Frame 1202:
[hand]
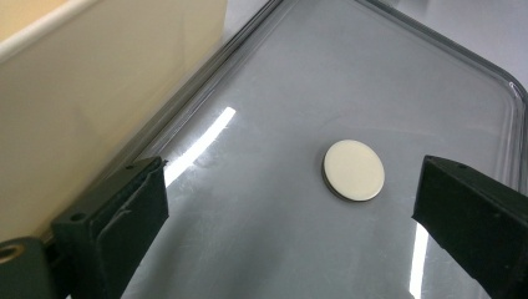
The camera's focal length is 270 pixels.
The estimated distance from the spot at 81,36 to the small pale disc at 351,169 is thirteen centimetres.
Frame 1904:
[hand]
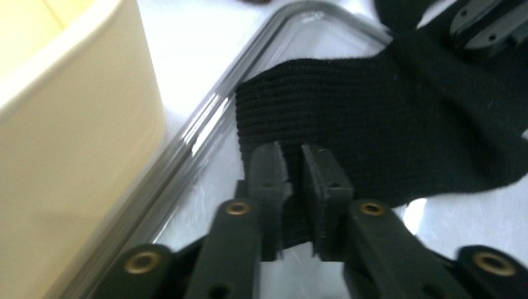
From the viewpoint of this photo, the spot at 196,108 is twelve centimetres away.
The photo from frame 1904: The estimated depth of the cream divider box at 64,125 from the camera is five centimetres.
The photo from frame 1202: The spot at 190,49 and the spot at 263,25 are seven centimetres apart.
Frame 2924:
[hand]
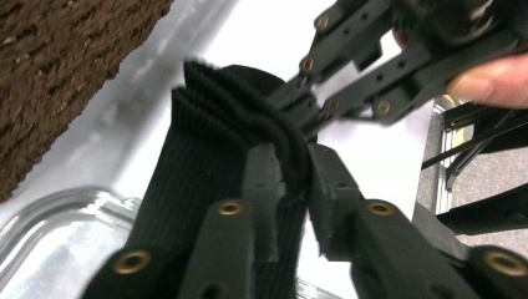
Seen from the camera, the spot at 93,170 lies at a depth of thirteen centimetres.
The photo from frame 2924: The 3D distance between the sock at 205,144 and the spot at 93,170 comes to six centimetres.
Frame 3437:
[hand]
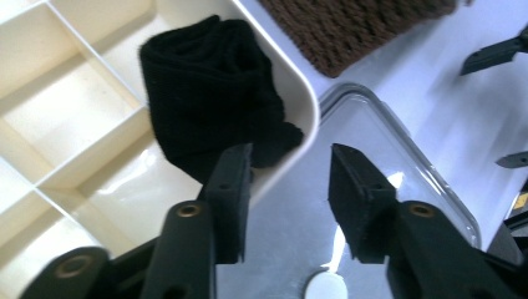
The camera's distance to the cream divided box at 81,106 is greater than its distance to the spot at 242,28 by four centimetres.
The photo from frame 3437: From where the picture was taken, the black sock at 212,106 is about eleven centimetres away.
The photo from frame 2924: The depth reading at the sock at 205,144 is twelve centimetres.
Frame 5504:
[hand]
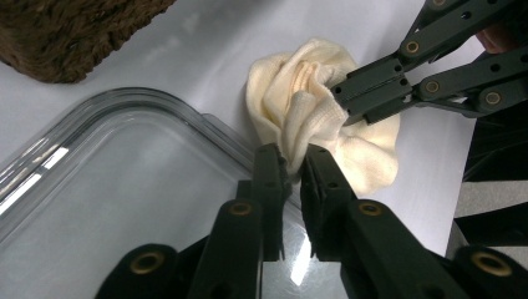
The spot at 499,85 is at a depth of eleven centimetres.
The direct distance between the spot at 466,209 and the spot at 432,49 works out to one hundred forty-four centimetres.
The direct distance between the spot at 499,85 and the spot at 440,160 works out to ten centimetres.
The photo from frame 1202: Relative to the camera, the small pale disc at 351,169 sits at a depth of fifteen centimetres.
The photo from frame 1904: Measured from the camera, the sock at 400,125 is twelve centimetres away.
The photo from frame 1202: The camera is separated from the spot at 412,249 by fourteen centimetres.
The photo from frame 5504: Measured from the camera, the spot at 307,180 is nine centimetres away.
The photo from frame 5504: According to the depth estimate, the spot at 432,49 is twelve centimetres from the camera.
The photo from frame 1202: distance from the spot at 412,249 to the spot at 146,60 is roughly sixteen centimetres
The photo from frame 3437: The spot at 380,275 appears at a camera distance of twenty-one centimetres.
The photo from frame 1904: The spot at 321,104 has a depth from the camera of ten centimetres.
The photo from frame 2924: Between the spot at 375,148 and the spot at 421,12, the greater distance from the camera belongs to the spot at 375,148.
